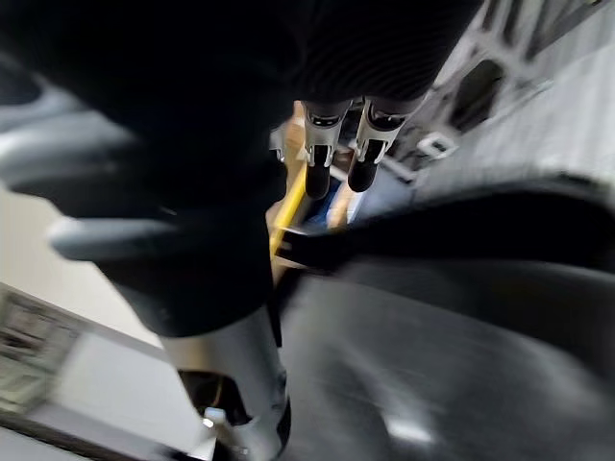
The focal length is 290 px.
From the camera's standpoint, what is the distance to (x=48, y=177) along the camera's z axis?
49 millimetres

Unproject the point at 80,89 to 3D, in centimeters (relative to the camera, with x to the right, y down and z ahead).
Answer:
(-3.3, -2.3, 4.3)

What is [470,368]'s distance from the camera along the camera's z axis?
0.14 meters

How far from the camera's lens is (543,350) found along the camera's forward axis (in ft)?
0.41

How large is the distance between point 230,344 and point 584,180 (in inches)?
6.27

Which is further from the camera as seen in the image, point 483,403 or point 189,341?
point 483,403

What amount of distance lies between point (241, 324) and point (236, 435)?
36mm

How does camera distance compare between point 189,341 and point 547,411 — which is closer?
point 189,341

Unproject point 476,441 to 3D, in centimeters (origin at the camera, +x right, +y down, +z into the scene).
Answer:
(7.3, 8.4, 12.0)

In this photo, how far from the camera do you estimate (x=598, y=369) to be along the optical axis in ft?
0.35

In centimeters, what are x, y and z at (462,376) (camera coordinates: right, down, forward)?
(7.8, 6.6, 14.0)

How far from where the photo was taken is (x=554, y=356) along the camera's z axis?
120 mm

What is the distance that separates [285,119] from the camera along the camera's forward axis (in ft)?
0.20

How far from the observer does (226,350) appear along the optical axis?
0.229 feet

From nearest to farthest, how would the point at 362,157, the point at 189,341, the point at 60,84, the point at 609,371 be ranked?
the point at 60,84
the point at 189,341
the point at 609,371
the point at 362,157

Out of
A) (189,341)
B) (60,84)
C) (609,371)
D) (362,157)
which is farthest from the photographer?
(362,157)

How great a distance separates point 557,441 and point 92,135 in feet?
0.55

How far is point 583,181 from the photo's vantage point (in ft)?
0.41

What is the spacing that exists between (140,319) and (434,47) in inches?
3.85

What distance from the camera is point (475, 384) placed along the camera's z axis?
5.31 inches

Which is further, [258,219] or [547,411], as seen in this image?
[547,411]
